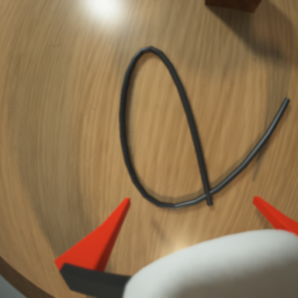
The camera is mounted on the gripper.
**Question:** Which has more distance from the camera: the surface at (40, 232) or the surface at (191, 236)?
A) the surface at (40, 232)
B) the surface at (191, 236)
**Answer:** A) the surface at (40, 232)

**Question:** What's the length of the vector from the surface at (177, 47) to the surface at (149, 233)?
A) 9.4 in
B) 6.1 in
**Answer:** B) 6.1 in

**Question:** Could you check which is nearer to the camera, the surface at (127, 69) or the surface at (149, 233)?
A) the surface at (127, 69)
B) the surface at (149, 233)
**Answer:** A) the surface at (127, 69)

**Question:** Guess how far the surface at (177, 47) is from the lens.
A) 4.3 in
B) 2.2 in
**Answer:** A) 4.3 in

